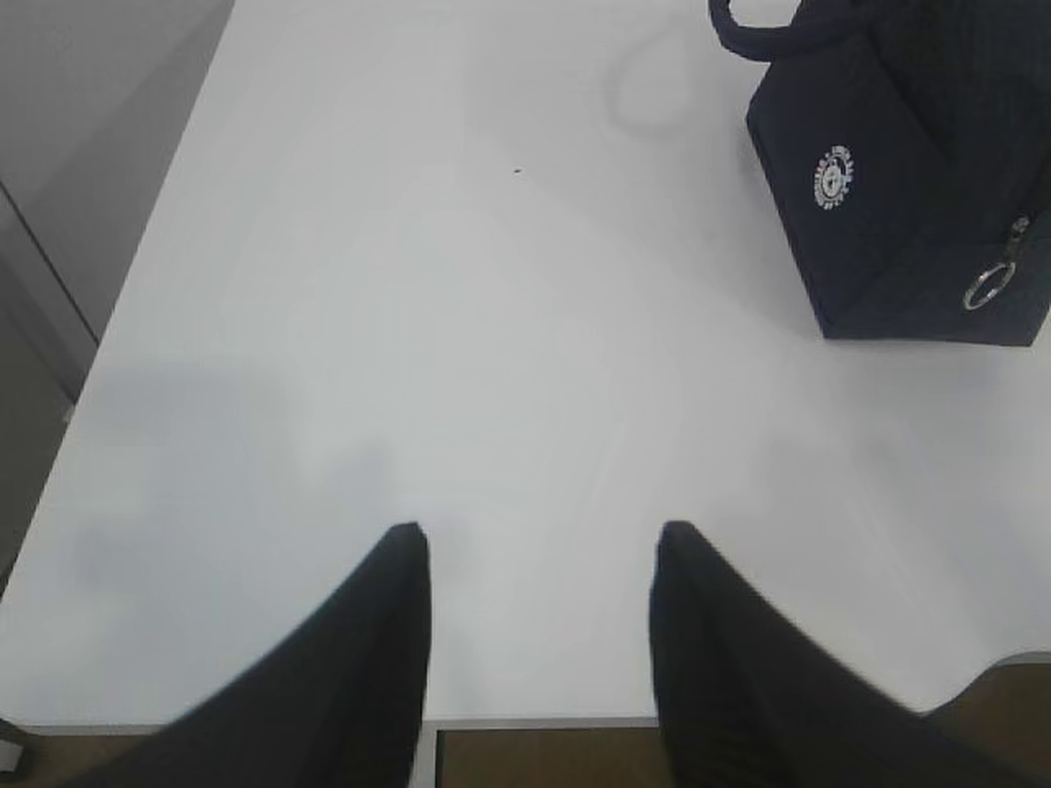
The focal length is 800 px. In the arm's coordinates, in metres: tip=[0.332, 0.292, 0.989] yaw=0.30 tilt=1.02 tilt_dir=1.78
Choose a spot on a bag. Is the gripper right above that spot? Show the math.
Bag: pixel (920, 181)
Going straight down, the gripper lands: below the picture
Error right in the picture ≈ 0.175 m
Error up in the picture ≈ 0.226 m
Picture right, in the arm's axes = (cos(yaw), sin(yaw)) = (cos(0.30), sin(0.30)) = (0.955, 0.296)
Picture up, in the arm's axes = (-sin(yaw), cos(yaw)) = (-0.296, 0.955)
Move = error right * picture right + error up * picture up = 0.175 * (0.955, 0.296) + 0.226 * (-0.296, 0.955) = (0.100, 0.268) m
Target = tip + move = (0.332, 0.292) + (0.100, 0.268) = (0.432, 0.560) m
Distance to move = sqrt(0.100^2 + 0.268^2) = 0.286 m
Lined up (within 0.02 m)? 0.286 >= 0.02, so no
